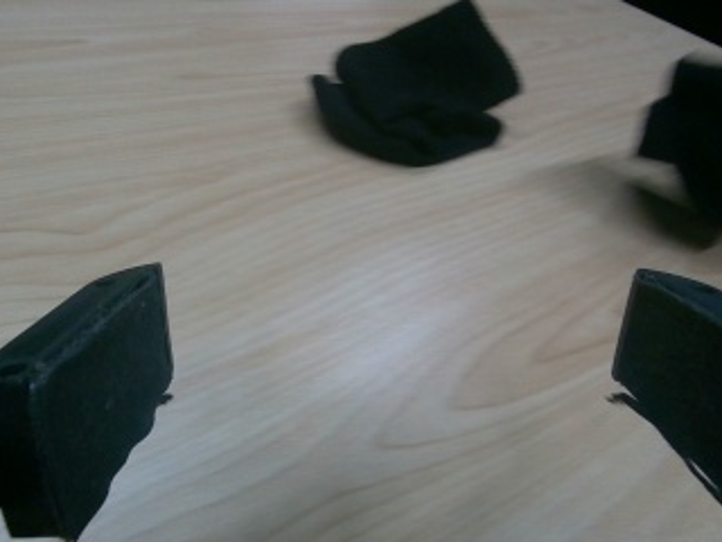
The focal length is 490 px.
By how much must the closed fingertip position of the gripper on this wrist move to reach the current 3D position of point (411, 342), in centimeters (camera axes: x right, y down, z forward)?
(1.1, 1.7, 5.6)

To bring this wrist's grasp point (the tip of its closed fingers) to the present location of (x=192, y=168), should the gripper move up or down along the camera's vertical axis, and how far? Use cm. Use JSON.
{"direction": "up", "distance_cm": 5.3}

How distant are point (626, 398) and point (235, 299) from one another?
13.8cm

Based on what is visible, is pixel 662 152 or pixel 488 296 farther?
pixel 662 152

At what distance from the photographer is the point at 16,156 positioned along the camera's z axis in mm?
198

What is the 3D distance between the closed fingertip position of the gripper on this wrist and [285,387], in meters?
0.054

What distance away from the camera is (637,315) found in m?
0.089

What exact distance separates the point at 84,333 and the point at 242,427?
0.263 feet

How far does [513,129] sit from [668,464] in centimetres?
20.1

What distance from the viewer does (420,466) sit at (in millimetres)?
140

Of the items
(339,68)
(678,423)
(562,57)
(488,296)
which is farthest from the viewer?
(562,57)

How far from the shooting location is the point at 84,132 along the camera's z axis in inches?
8.57

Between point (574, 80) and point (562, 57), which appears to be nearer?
point (574, 80)

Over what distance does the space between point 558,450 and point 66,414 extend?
0.453 feet

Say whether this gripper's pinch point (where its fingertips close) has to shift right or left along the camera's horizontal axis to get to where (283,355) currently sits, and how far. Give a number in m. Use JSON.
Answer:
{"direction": "left", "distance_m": 0.031}

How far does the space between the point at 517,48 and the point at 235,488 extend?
0.391 meters

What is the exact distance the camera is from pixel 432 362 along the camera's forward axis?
6.52 inches

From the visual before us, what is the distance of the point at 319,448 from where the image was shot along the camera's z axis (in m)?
0.138

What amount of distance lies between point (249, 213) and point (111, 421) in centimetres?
13.6

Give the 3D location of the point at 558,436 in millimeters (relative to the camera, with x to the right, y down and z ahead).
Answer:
(62, 52, 155)

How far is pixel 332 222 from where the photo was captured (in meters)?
0.206

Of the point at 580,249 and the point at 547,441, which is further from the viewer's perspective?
the point at 580,249

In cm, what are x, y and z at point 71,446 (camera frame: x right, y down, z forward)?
(-3.8, 2.3, 6.3)

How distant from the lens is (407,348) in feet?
0.550

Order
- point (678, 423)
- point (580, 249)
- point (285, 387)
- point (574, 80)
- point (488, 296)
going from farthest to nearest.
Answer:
point (574, 80), point (580, 249), point (488, 296), point (285, 387), point (678, 423)

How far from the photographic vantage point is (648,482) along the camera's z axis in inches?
5.88

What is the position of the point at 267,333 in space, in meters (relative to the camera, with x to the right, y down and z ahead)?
(-0.031, 0.021, 0.161)
